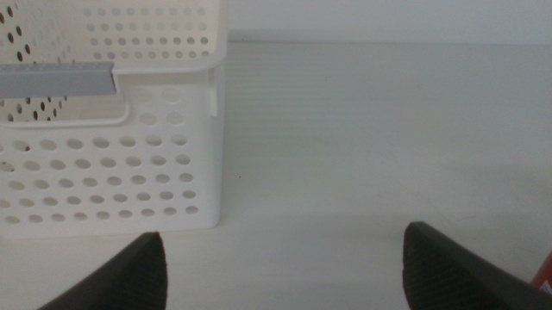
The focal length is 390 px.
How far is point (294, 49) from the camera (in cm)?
58.4
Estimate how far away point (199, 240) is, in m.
0.290
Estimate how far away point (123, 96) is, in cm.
21.9
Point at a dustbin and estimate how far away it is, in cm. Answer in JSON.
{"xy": [103, 180], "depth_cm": 25.9}
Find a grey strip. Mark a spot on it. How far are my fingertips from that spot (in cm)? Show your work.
Where the fingertips would meet: pixel (292, 250), depth ≈ 11.9 cm
Grey strip: pixel (56, 80), depth ≈ 19.7 cm
Ahead = object depth - fingertip depth = 19.7 - 11.9 = 7.8 cm
Right of the fingertips ≈ -11.6 cm
Down from the fingertips ≈ -6.7 cm
Straight-line distance = √(ahead² + right² + down²) = √(7.8² + (-11.6)² + (-6.7)²) = 15.5 cm
